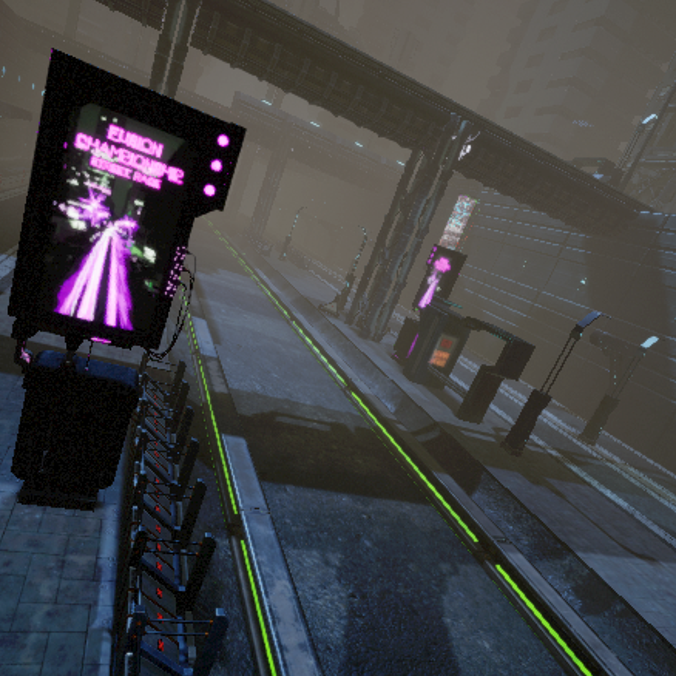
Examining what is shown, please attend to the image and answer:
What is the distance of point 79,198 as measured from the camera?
6.15 metres

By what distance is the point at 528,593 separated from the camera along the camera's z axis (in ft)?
37.2

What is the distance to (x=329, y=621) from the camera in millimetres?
8588

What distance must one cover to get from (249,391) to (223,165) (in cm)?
1186

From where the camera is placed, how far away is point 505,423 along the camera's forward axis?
22172 mm

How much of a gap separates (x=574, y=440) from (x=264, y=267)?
29.6 metres

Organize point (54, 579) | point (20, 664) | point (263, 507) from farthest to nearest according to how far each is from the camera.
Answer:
point (263, 507) → point (54, 579) → point (20, 664)

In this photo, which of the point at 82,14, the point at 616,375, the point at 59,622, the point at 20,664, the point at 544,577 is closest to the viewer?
the point at 20,664

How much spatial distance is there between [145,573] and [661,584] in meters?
13.1

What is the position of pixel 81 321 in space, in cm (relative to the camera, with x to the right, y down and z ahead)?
(-353, -21, 655)

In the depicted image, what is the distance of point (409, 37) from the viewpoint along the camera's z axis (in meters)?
67.8

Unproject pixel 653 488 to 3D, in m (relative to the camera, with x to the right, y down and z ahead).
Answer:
(12.96, 6.30, 21.04)

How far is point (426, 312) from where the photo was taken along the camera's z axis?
76.8ft

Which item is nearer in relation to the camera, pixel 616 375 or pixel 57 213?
pixel 57 213

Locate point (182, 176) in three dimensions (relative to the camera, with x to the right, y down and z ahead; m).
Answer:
(-2.04, -2.08, 6.49)

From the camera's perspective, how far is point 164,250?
6.69m

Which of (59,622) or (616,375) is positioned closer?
(59,622)

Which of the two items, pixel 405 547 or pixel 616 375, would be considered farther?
pixel 616 375

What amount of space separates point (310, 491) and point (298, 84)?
18.2m

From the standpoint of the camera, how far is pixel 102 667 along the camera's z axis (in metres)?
5.14

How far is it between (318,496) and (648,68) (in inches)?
2774

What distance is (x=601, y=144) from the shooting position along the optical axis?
6364 cm

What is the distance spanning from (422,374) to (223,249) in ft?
111
